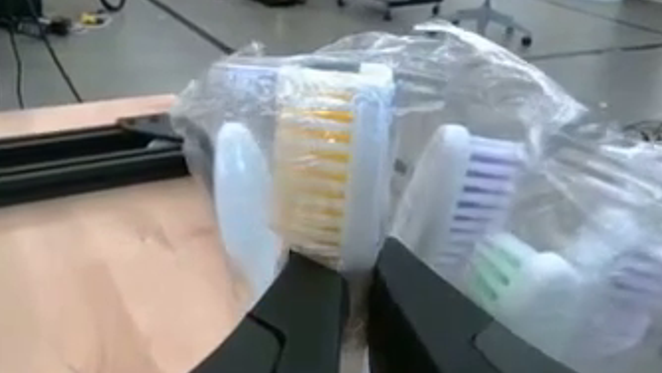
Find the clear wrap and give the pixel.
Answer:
[506, 131]

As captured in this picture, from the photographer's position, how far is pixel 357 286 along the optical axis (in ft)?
0.304

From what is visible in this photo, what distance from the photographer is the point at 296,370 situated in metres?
0.063

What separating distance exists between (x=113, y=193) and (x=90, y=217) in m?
0.035

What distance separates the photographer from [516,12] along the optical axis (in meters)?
5.001

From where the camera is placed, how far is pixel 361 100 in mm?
94

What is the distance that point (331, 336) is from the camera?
0.071 m

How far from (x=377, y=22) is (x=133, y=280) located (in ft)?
14.203

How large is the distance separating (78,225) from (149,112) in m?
0.179

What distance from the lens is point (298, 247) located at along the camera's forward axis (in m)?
0.097

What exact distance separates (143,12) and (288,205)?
14.585ft

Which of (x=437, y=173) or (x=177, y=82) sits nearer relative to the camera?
(x=437, y=173)

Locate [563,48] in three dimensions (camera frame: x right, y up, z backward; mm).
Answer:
(1526, 912, -4287)

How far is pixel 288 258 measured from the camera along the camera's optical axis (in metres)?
0.095

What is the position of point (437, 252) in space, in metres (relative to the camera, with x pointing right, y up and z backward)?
(0.017, -0.011, -0.108)

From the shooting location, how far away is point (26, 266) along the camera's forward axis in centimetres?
38.0

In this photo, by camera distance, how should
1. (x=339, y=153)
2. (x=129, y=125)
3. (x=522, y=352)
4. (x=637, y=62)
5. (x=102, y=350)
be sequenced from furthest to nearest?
1. (x=637, y=62)
2. (x=129, y=125)
3. (x=102, y=350)
4. (x=339, y=153)
5. (x=522, y=352)

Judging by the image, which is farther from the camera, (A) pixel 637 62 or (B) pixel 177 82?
(A) pixel 637 62
